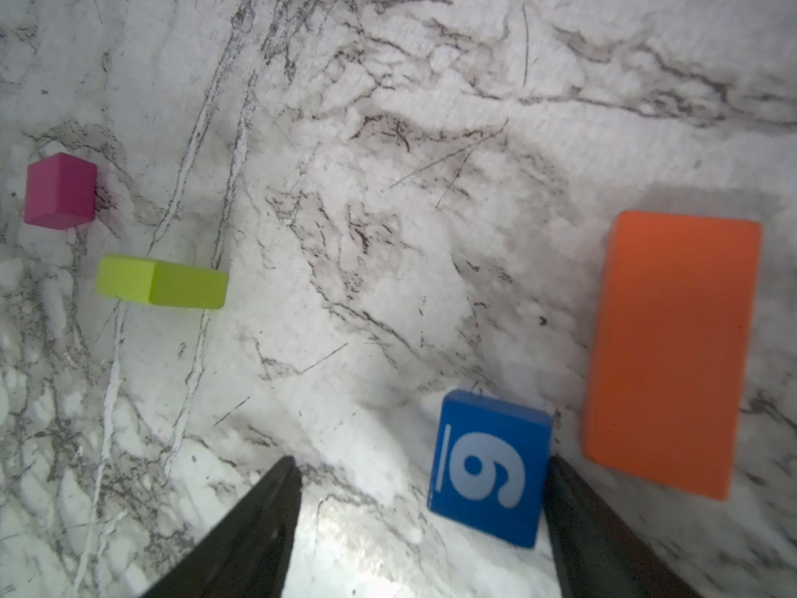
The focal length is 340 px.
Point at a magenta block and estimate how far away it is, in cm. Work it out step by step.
Pixel: (61, 177)
Endpoints: (58, 229), (61, 153)
Apparent size = √((61 − 58)² + (229 − 153)²) = 76 px
Real size ≈ 3.7 cm
Depth = focal length × real size ÷ apparent size = 340 × 3.7 ÷ 76 = 16.6 cm
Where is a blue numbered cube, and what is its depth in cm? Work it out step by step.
Pixel: (492, 454)
Endpoints: (434, 459), (545, 477)
Apparent size = √((545 − 434)² + (477 − 459)²) = 112 px
Real size ≈ 2.9 cm
Depth = focal length × real size ÷ apparent size = 340 × 2.9 ÷ 112 = 8.8 cm
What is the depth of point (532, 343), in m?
0.103
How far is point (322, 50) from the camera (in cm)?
14.1
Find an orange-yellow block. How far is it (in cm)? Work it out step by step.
Pixel: (665, 377)
Endpoints: (653, 480), (686, 216)
Apparent size = √((686 − 653)² + (480 − 216)²) = 266 px
Real size ≈ 5.9 cm
Depth = focal length × real size ÷ apparent size = 340 × 5.9 ÷ 266 = 7.5 cm
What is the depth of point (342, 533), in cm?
11.7
